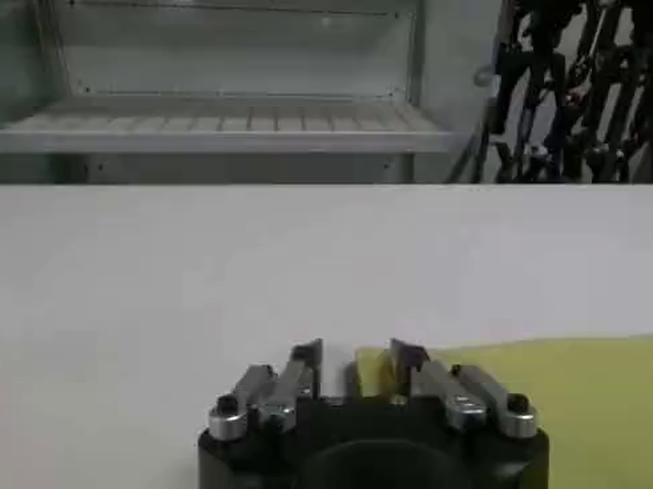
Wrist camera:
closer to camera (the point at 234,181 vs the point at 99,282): the point at 99,282
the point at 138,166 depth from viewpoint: 119.0 cm
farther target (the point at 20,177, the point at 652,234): the point at 20,177
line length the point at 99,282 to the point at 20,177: 86.8 cm
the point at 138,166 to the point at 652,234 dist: 115.2 cm
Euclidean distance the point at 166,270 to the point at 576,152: 108.7 cm
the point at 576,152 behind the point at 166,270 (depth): 77.0 cm
